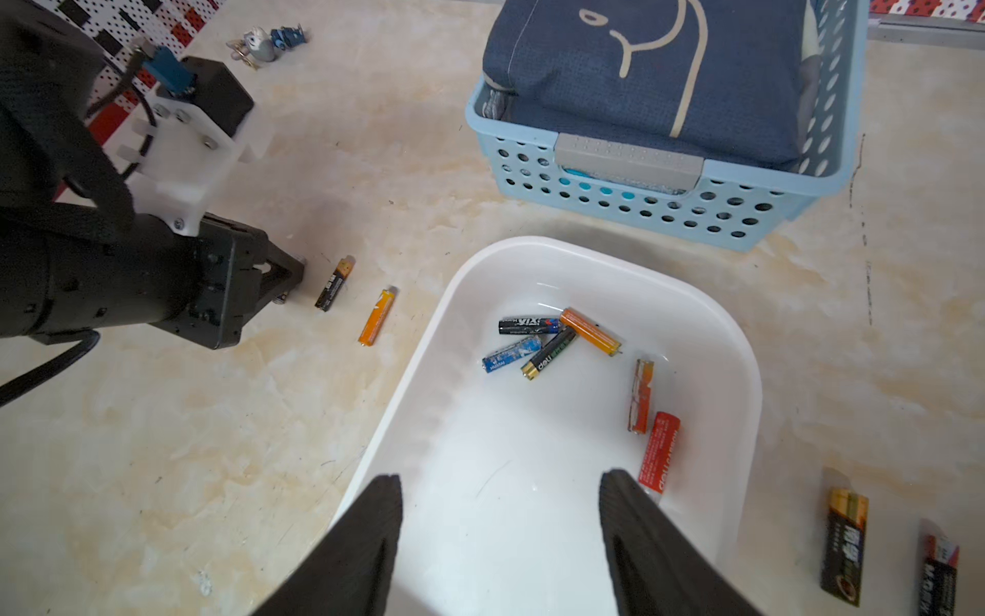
How far apart sideways are the gripper tips and the storage box at (533, 244), and in what direction?
a) left: 0.8 inches b) right: 0.8 inches
b)

In the gripper frame, how far must I translate up or down so I'm aligned with the storage box at (533, 244)?
a) up: 1.0 inches b) down: 1.0 inches
a)

How far forward until the jaws are level with the storage box at (533, 244)?
a) 8.8 inches b) 5.4 inches
b)

